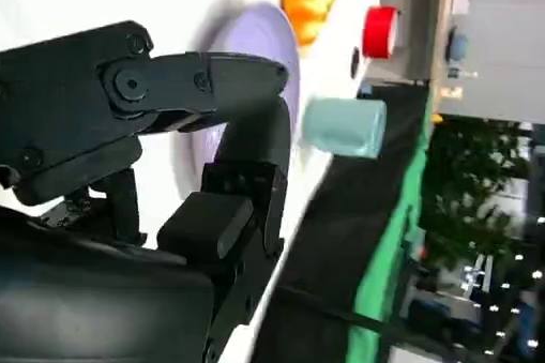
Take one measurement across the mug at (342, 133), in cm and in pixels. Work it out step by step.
Physical size: about 7.6 cm
Edge pixels: (341, 154), (346, 99)
Size in pixels = sqrt((346 - 341)^2 + (154 - 99)^2) = 55 px
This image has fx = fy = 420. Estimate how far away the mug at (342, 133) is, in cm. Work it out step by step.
Distance = focal length * physical size / size in pixels = 420 * 7.6 / 55 = 58.0 cm
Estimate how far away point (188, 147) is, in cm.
34.4
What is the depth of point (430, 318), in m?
3.171
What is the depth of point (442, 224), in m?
4.390
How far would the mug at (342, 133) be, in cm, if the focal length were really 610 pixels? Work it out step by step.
Distance = focal length * physical size / size in pixels = 610 * 7.6 / 55 = 84.3 cm
